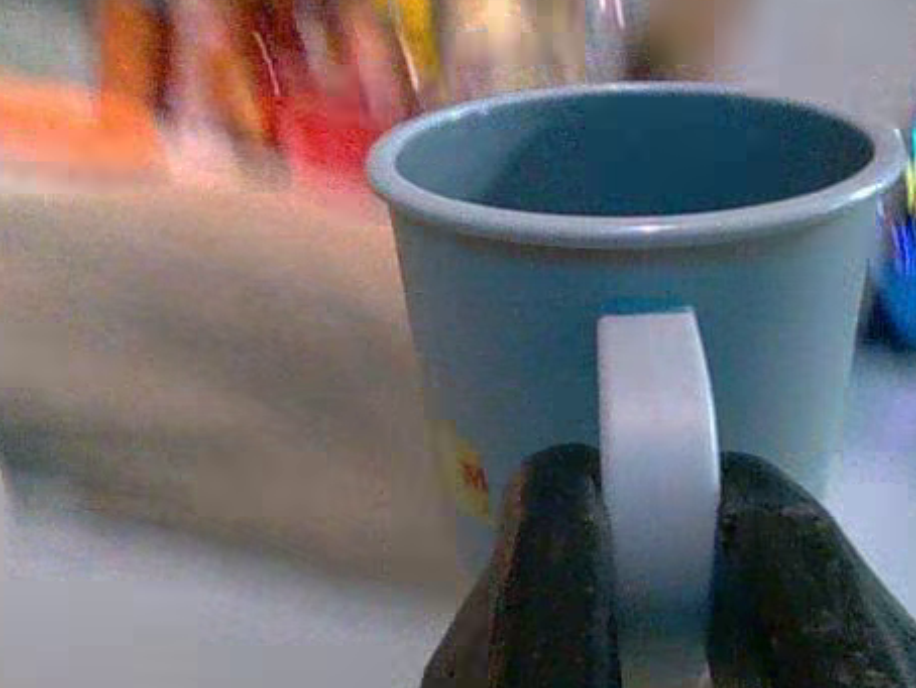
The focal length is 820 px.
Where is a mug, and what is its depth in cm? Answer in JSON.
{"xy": [632, 257], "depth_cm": 9.8}
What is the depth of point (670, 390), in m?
0.087
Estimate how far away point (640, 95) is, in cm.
16.3
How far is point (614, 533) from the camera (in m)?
0.082
